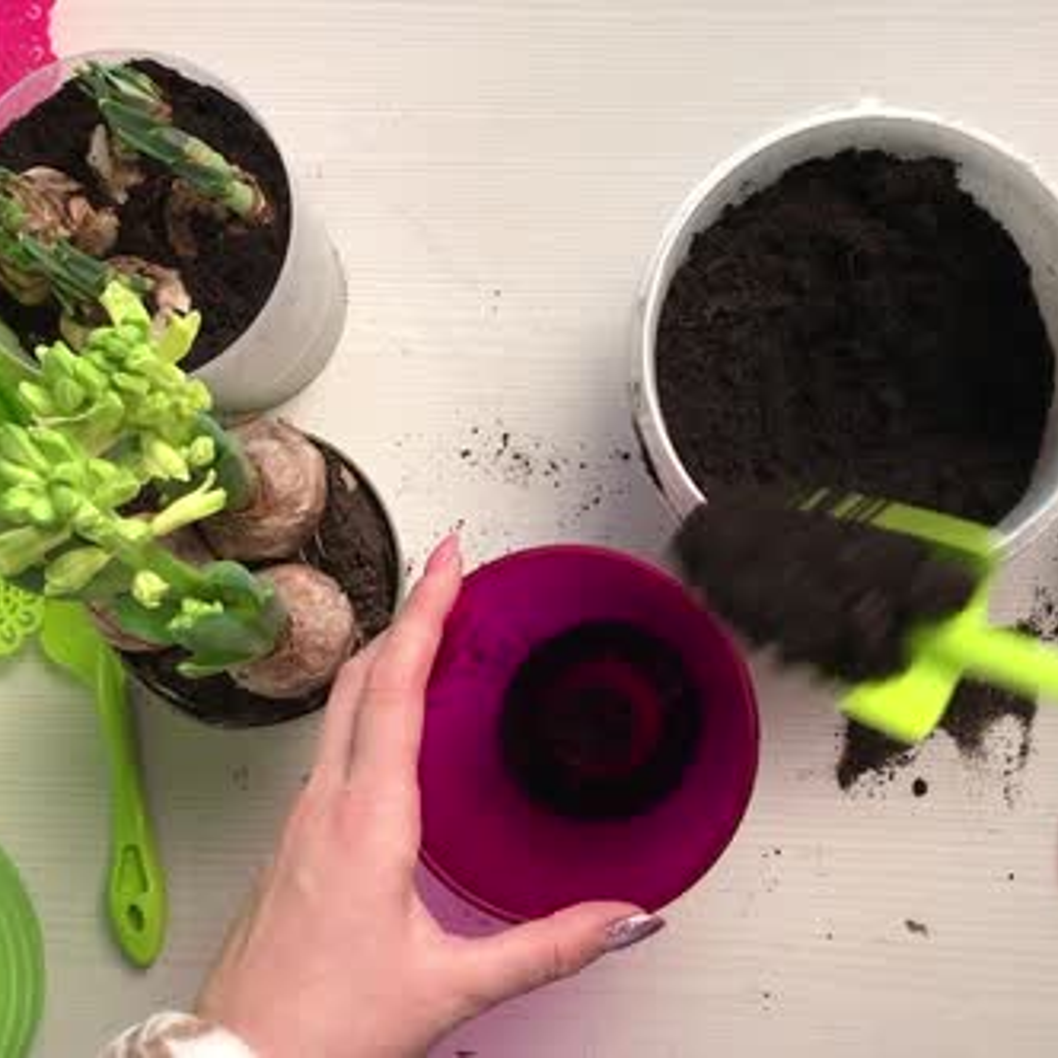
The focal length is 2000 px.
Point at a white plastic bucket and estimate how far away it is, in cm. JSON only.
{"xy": [1002, 199], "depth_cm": 70.1}
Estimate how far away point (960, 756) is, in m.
0.73
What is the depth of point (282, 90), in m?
0.77
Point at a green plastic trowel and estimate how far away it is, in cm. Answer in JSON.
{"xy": [941, 632], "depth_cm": 59.7}
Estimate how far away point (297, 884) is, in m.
0.62
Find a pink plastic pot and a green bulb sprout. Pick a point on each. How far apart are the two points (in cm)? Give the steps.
Pink plastic pot: pixel (530, 833), depth ≈ 72.7 cm
Green bulb sprout: pixel (103, 489), depth ≈ 57.0 cm
Gap in the image plane ≈ 16.5 cm
Depth gap = 72.7 − 57.0 = 15.7 cm
Total distance = √(gap in the image plane² + depth gap²) = √(16.5² + 15.7²) = 22.8 cm
